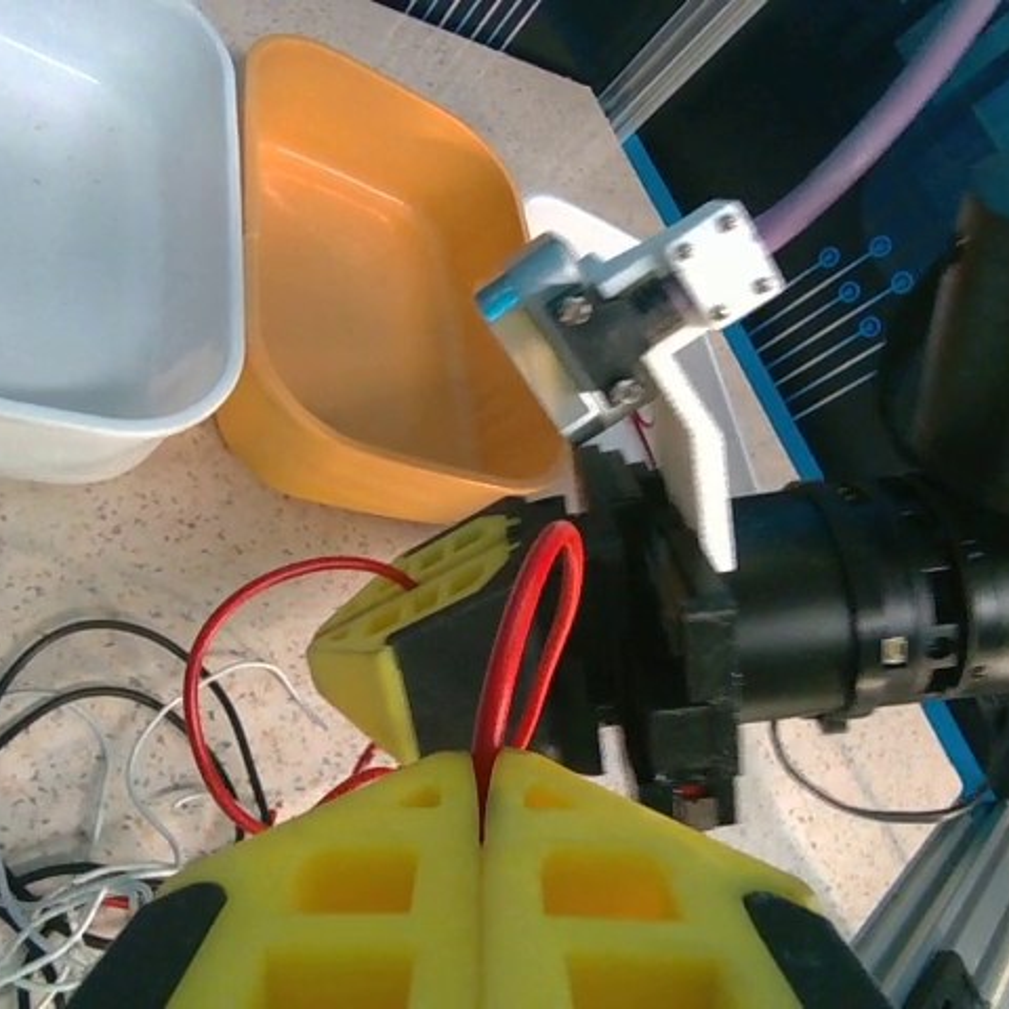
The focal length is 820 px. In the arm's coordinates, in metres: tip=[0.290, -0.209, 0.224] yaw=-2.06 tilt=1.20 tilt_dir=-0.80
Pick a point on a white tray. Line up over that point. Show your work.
White tray: at (19, 198)
Where the gripper would land: (22, 962)
Error right in the picture ~ -0.090 m
Error up in the picture ~ 0.271 m
Picture right, in the arm's axes = (cos(yaw), sin(yaw)) = (cos(-2.06), sin(-2.06)) = (-0.470, -0.883)
Picture up, in the arm's axes = (-sin(yaw), cos(yaw)) = (0.883, -0.470)
Move = error right * picture right + error up * picture up = -0.090 * (-0.470, -0.883) + 0.271 * (0.883, -0.470) = (0.282, -0.048) m
Goal = tip + move = (0.290, -0.209) + (0.282, -0.048) = (0.572, -0.257) m
Length of the move = sqrt(0.282**2 + (-0.048)**2) = 0.286 m
Lined up before moving (within 0.02 m)? 0.286 >= 0.02, so no
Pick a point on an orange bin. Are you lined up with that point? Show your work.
Orange bin: at (379, 400)
Where the gripper would land: (22, 962)
Error right in the picture ~ 0.088 m
Error up in the picture ~ 0.256 m
Picture right, in the arm's axes = (cos(yaw), sin(yaw)) = (cos(-2.06), sin(-2.06)) = (-0.470, -0.883)
Picture up, in the arm's axes = (-sin(yaw), cos(yaw)) = (0.883, -0.470)
Move = error right * picture right + error up * picture up = 0.088 * (-0.470, -0.883) + 0.256 * (0.883, -0.470) = (0.185, -0.198) m
Goal = tip + move = (0.290, -0.209) + (0.185, -0.198) = (0.475, -0.407) m
Length of the move = sqrt(0.185**2 + (-0.198)**2) = 0.271 m
Lined up (within 0.02 m)? 0.271 >= 0.02, so no
